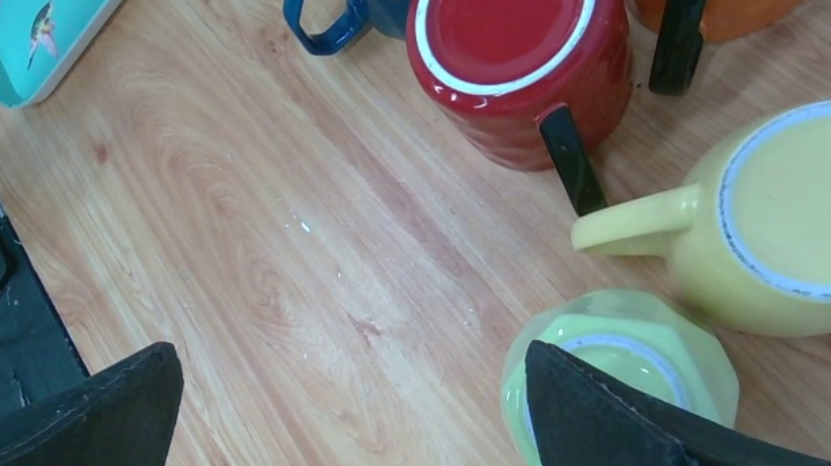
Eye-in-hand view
- To place the yellow mug seen at column 815, row 212 at the red mug seen at column 523, row 49, which direction across the image would it travel, left or right?
= left
- With respect to the picture, does the red mug seen at column 523, row 49 head down or up to reach the yellow mug seen at column 815, row 212?
= down
